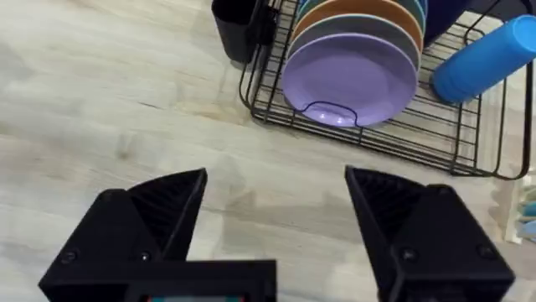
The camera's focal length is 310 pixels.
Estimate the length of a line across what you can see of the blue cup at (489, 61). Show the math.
Real span: about 6.5 cm
Edge pixels: (477, 40), (500, 79)
Span in pixels = sqrt((500 - 477)^2 + (79 - 40)^2) = 45 px
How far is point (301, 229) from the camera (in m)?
0.448
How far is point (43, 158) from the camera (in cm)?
43.5
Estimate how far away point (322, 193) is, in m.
0.464
